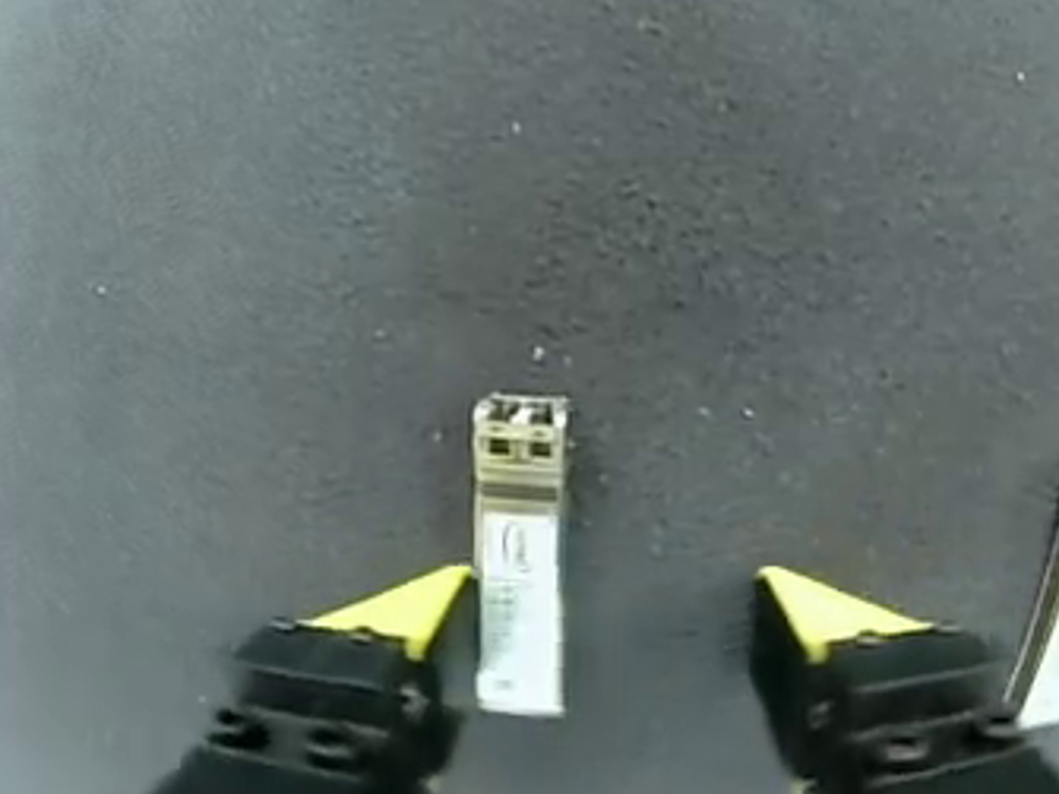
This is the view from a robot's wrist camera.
Teleop here, how wide is the optical module so I can set the jaws (cm)?
1.4

From where this photo was taken, how far away is the optical module (cm)?
10.2

